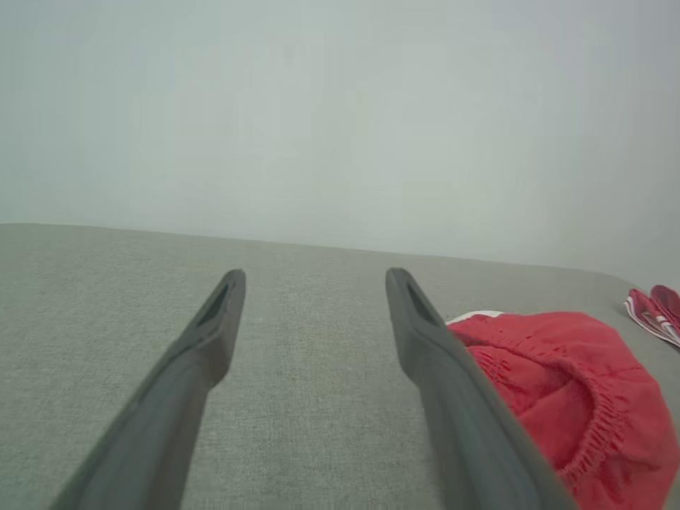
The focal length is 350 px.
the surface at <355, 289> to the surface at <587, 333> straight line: 203 mm.
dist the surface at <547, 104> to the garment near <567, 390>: 610 mm.
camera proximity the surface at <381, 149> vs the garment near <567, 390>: The garment near <567, 390>.
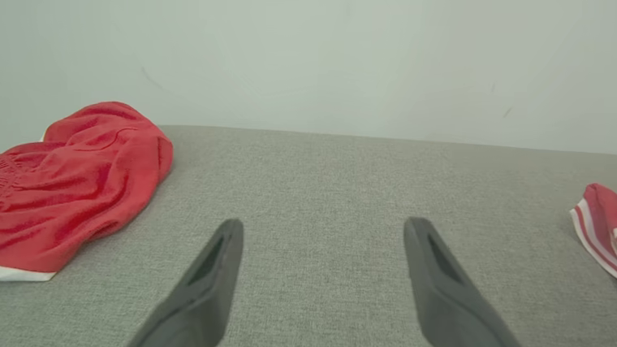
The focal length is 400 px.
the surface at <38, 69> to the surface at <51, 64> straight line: 27 mm.
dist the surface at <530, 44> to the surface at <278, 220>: 502 mm.
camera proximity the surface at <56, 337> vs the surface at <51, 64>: The surface at <56, 337>.
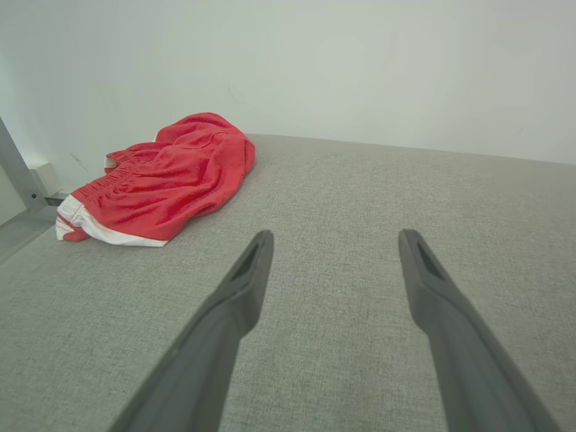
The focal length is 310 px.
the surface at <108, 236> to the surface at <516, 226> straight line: 354 mm.
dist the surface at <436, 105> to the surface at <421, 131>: 53 mm.
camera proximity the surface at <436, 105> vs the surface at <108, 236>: The surface at <108, 236>.
